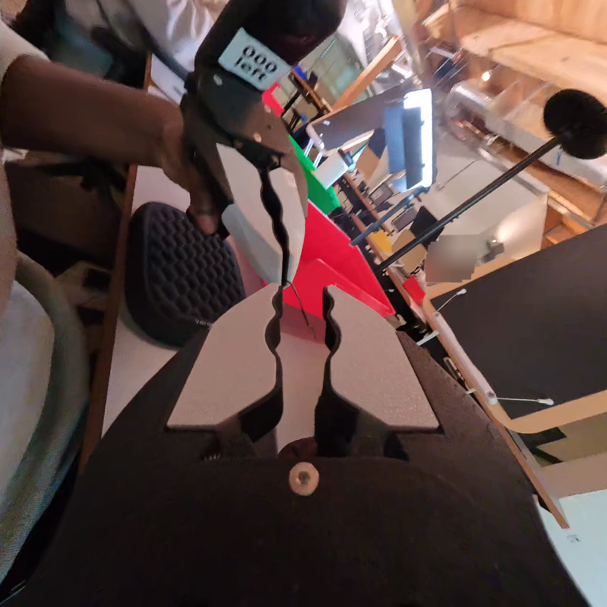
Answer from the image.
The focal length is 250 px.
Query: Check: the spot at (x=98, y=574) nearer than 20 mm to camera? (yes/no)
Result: no
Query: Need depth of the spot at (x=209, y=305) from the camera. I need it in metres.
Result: ~0.255 m
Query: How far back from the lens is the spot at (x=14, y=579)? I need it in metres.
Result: ~0.138 m
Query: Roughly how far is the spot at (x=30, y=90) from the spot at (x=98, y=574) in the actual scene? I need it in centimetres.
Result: ~30.5 cm
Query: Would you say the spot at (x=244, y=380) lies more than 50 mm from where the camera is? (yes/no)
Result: yes
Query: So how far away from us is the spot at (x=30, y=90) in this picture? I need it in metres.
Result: ~0.190 m
